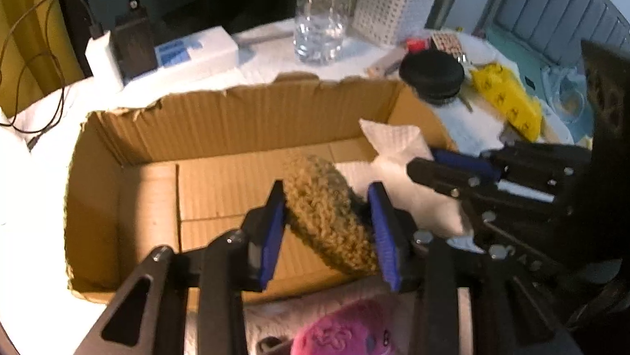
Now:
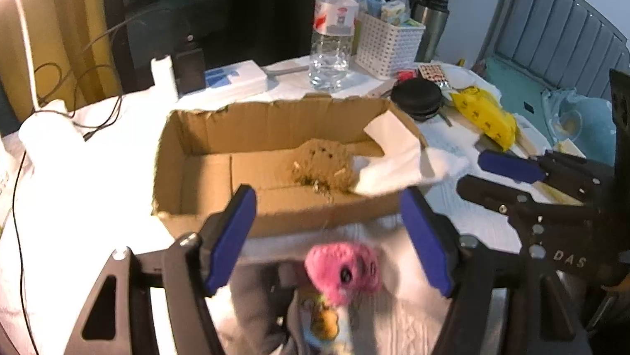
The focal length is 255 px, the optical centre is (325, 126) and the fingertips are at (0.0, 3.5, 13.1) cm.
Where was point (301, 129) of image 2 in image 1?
[275, 126]
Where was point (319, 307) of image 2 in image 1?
out of view
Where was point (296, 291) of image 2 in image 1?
out of view
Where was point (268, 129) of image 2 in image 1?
[225, 127]
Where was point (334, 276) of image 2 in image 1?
out of view
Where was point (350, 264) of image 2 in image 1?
[356, 352]
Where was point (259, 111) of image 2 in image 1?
[207, 104]
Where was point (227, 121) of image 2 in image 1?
[164, 121]
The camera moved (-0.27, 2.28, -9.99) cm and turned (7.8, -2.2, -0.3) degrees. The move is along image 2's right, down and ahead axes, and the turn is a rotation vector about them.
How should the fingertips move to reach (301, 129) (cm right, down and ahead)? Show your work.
In image 1: (275, 126)
Lens distortion: small
With the camera's turn undone = (275, 126) rotated by (-7.8, 2.2, 0.3) degrees = (285, 161)
Shift in y = 161 - 129 = 32 px
Pixels from centre = 161 - 126 = 35 px
Depth = (focal length * move down - pixels from centre * move ahead) / shift = (255 * 2.28 - 35 * (-9.99)) / 32 = (581.4 - (-349.65)) / 32 = 931.05 / 32 = 29.1 cm
Right of the camera = (x - centre x) * depth / focal length = (301 - 325) * 29.1 / 255 = -2.7 cm
Down from the camera = (y - centre y) * depth / focal length = (129 - 126) * 29.1 / 255 = 0.3 cm
From the fingertips = (right, down, depth) - fingertips = (-2.7, 0.3, 29.1) - (0.0, 3.5, 13.1) = (-2.7, -3.2, 16.0) cm
Between the fingers? no
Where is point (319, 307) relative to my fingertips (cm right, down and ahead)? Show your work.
In image 1: out of view, so can't triangulate
Depth by eye ~ 15.6 cm
Right of the camera ~ -0.5 cm
Down from the camera ~ 13.6 cm
From the fingertips = (right, down, depth) - fingertips = (-0.5, 13.6, 15.6) - (0.0, 3.5, 13.1) = (-0.5, 10.1, 2.5) cm
Between the fingers? no
